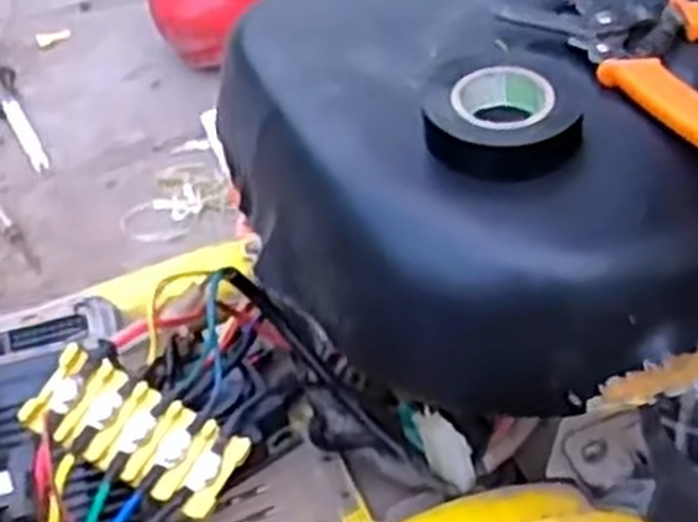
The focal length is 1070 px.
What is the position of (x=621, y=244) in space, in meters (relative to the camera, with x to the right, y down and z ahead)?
(0.100, -0.006, 0.382)

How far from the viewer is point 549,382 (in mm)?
380

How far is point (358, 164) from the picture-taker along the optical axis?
41.0 centimetres

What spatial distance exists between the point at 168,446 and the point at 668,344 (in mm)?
202

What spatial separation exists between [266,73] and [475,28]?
0.298ft

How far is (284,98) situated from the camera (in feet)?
1.437

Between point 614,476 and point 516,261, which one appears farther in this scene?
point 614,476

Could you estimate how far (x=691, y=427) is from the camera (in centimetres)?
68.1

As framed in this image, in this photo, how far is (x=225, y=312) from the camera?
54.7 cm

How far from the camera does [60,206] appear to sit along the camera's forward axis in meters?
1.563

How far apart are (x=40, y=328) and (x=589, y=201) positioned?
29.4cm

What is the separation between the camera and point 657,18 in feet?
1.412

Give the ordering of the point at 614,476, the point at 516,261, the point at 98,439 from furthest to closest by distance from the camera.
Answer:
the point at 614,476
the point at 98,439
the point at 516,261

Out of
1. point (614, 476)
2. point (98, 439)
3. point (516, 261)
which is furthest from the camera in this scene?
point (614, 476)

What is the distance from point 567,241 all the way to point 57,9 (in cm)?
168.0

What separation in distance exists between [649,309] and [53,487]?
0.232 meters

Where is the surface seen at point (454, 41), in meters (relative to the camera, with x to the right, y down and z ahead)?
(0.045, -0.094, 0.451)

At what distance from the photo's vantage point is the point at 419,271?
39.2 cm

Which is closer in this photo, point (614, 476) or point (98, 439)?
point (98, 439)

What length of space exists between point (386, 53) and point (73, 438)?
200 mm

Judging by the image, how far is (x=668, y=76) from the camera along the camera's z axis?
397 millimetres

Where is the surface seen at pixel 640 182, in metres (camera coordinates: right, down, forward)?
(0.110, -0.029, 0.393)
